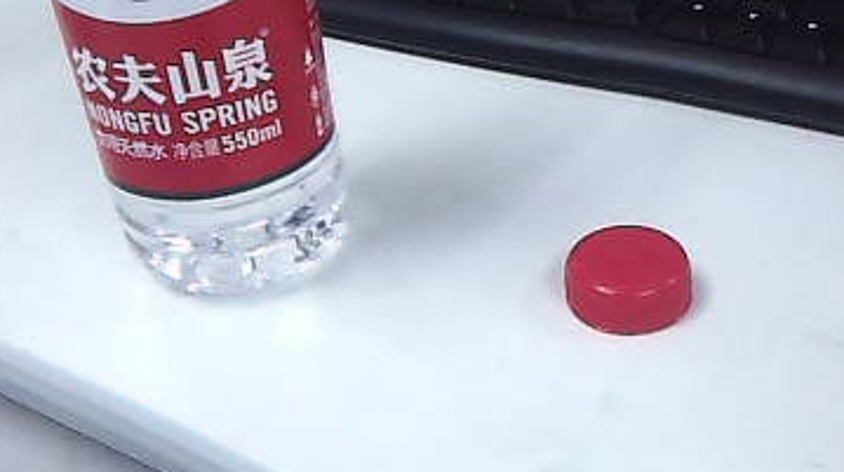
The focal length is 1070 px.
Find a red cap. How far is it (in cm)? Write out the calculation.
Location: (628, 273)
Endpoints: (565, 279), (690, 279)
Size in the image = 690 - 565 = 125 px
Physical size ≈ 3.1 cm
Distance = focal length · physical size / size in the image = 1070 · 3.1 / 125 = 26.5 cm
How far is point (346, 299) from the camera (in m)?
0.287
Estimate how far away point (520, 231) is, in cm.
30.4
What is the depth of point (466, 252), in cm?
29.9
